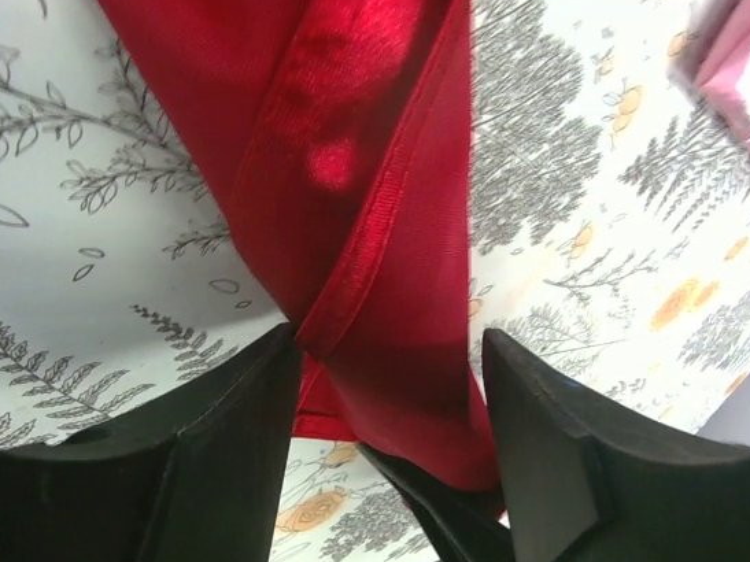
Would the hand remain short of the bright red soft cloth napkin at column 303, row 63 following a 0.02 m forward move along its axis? No
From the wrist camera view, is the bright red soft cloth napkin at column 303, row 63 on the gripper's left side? Yes
